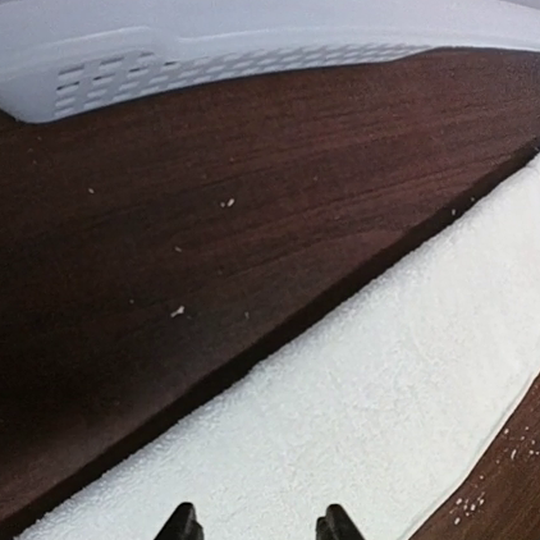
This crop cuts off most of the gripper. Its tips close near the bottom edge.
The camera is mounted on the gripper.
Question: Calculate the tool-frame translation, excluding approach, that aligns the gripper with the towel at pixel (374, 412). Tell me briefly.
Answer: Move 53 mm to the right and 37 mm down.

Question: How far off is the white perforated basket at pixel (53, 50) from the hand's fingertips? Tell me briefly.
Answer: Roughly 103 mm.

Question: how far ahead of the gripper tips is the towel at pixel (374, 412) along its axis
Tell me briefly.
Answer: 88 mm ahead.

